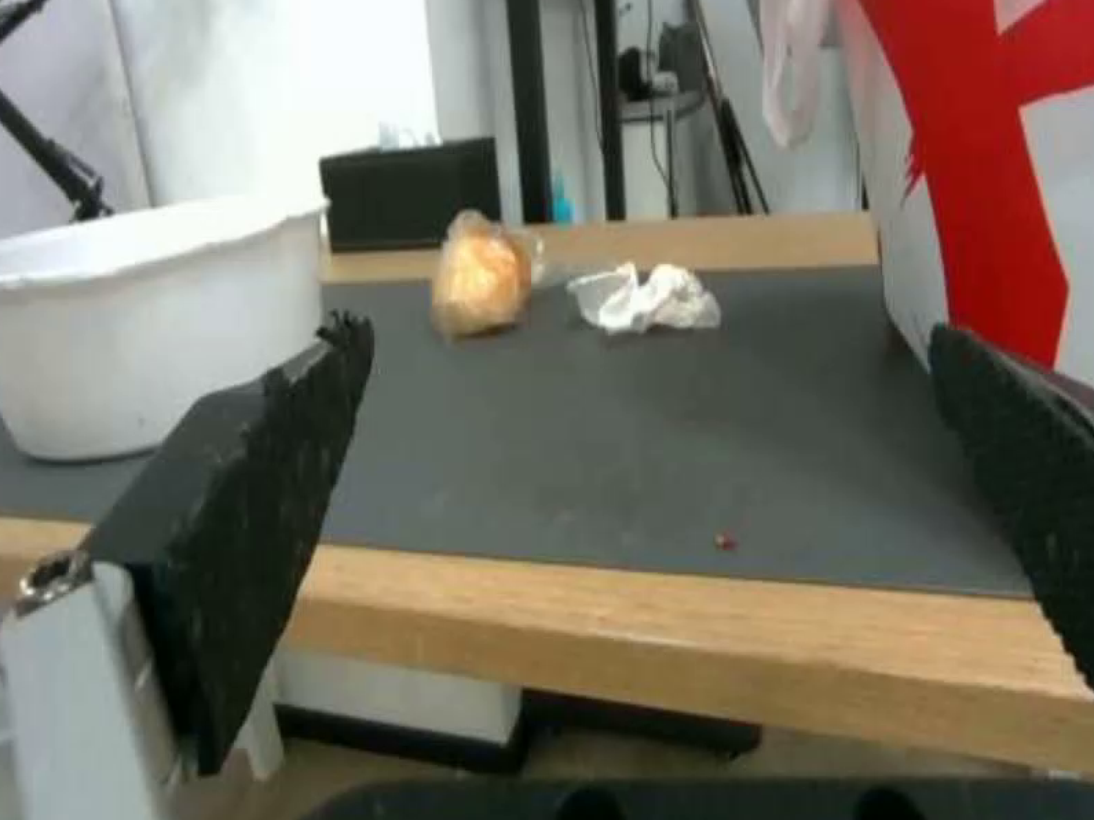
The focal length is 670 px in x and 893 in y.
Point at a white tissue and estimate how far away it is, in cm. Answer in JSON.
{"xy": [618, 304], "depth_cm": 49.9}
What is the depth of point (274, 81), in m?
0.986
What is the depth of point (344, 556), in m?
0.294
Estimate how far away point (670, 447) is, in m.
0.344
